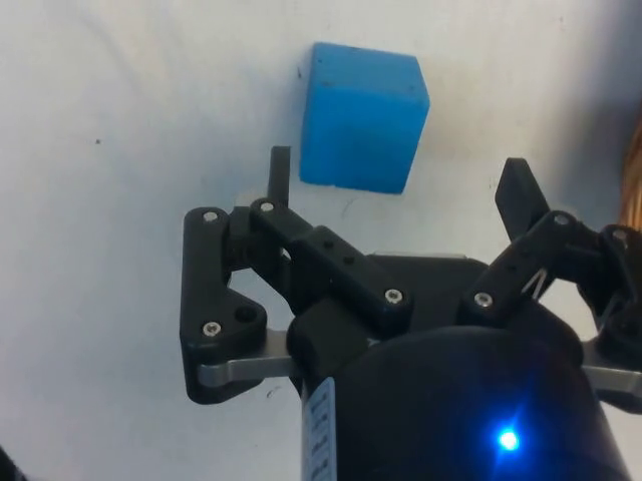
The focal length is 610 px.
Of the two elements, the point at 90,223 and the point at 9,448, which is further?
the point at 9,448

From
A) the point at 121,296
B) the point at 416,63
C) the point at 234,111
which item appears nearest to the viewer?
the point at 416,63

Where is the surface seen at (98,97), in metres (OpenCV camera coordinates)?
(-0.113, -0.077, 0.310)

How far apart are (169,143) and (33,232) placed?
0.346 feet

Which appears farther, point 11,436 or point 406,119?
point 11,436

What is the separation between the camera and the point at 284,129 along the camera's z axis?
32.2cm

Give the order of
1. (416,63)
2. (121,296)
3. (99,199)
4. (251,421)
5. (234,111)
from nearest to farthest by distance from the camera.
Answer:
(416,63) → (234,111) → (99,199) → (121,296) → (251,421)

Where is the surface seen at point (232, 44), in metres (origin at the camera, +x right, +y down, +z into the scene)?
(-0.043, -0.099, 0.294)

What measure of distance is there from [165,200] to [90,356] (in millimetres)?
147

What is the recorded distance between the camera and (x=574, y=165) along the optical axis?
0.337m

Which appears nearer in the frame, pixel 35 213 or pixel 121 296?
pixel 35 213

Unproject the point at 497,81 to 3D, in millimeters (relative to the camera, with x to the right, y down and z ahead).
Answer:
(87, -85, 307)

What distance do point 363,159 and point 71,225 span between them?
18.5 centimetres

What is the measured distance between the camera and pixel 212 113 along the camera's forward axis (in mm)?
315

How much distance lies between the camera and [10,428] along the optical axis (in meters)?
0.477

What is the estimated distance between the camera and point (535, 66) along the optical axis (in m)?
0.303

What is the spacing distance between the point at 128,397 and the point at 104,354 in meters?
0.048

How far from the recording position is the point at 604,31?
11.49 inches

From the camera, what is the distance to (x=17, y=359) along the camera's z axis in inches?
16.83

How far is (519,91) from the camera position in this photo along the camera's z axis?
1.018ft

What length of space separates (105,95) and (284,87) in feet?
0.295

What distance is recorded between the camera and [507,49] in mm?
297

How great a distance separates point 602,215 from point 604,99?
0.245ft
